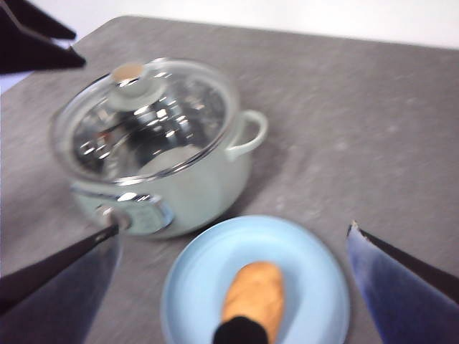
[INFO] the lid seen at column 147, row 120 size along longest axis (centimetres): 23.2
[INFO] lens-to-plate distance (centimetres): 39.6
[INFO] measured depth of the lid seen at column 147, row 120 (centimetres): 50.0
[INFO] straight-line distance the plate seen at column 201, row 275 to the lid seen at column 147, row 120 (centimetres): 25.0
